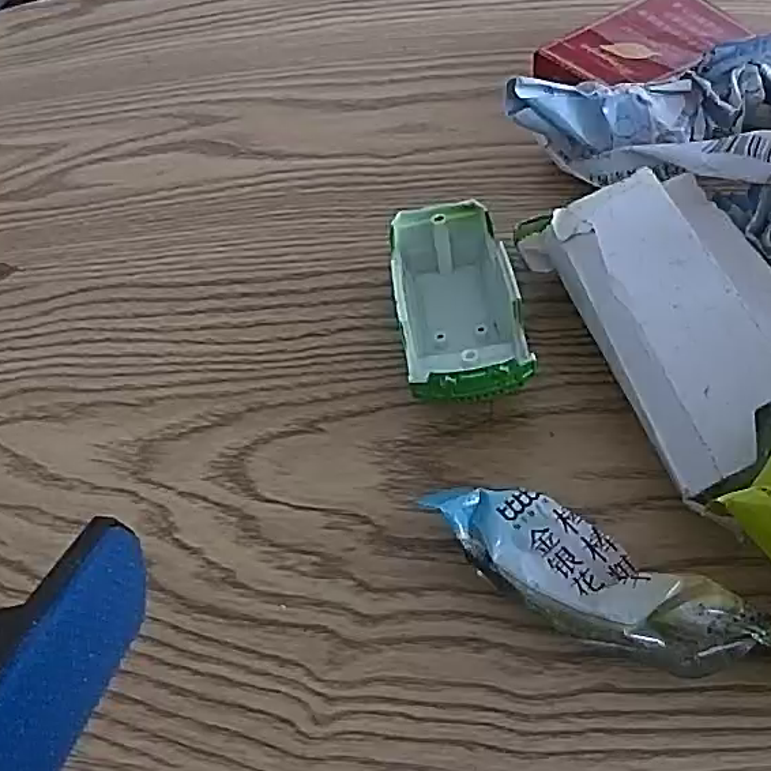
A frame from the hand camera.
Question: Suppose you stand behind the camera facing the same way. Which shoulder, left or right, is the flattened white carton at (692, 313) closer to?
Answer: right

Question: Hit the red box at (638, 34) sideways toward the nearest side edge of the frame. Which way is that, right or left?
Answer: right

